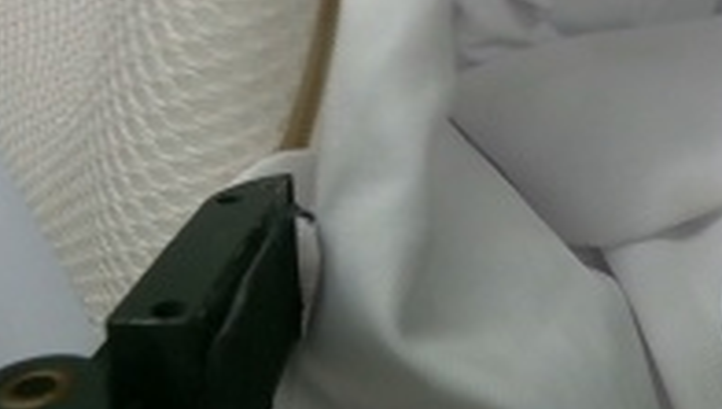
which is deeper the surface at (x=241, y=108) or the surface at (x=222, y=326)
surface at (x=241, y=108)
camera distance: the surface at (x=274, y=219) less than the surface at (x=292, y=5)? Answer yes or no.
Yes
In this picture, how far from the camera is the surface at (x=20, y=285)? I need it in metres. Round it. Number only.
0.22
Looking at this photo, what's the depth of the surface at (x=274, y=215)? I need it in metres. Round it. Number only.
0.09
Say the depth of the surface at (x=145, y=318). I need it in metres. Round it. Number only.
0.07
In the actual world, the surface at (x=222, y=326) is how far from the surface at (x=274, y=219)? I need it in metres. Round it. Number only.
0.02
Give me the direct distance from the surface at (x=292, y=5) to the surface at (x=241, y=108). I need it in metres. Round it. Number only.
0.02
